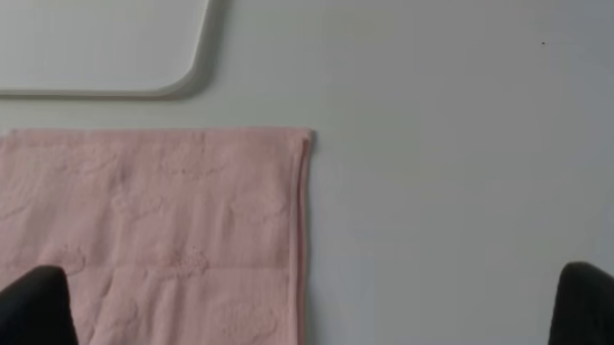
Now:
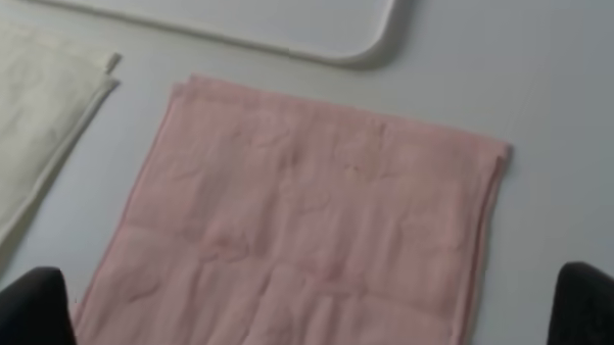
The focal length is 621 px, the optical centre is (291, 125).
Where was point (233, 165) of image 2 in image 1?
[62, 194]
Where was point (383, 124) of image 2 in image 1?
[202, 133]
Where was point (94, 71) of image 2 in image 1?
out of view
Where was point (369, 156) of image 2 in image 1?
[194, 160]
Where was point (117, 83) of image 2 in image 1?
out of view
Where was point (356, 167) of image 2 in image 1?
[183, 171]
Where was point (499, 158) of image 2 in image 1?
[305, 140]
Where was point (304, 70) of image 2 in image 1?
[124, 108]
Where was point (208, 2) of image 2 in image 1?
[24, 73]
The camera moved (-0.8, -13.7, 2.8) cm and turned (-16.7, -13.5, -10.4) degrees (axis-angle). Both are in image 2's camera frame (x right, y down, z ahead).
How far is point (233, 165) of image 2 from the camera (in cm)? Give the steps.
Match in image 1: (62, 194)
Lens distortion: small
Without the rotation = (62, 194) rotated by (16.7, 13.5, 10.4) degrees = (223, -15)
Shift in y = -15 − 165 = -180 px
Pixels from centre = -15 − 125 = -140 px
Depth = (focal length × move down − pixels from centre × move ahead) ÷ shift = (621 × (-13.7) − (-140) × 2.8) ÷ (-180) = (-8507.7 − (-392)) ÷ (-180) = -8115.7 ÷ (-180) = 45.1 cm
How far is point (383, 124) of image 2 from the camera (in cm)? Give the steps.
Match in image 1: (202, 133)
Lens distortion: small
Without the rotation = (202, 133) rotated by (16.7, 13.5, 10.4) degrees = (366, -55)
Shift in y = -55 − 124 = -179 px
Pixels from centre = -55 − 125 = -180 px
Depth = (focal length × move down − pixels from centre × move ahead) ÷ shift = (621 × (-13.7) − (-180) × 2.8) ÷ (-179) = (-8507.7 − (-504)) ÷ (-179) = -8003.7 ÷ (-179) = 44.7 cm
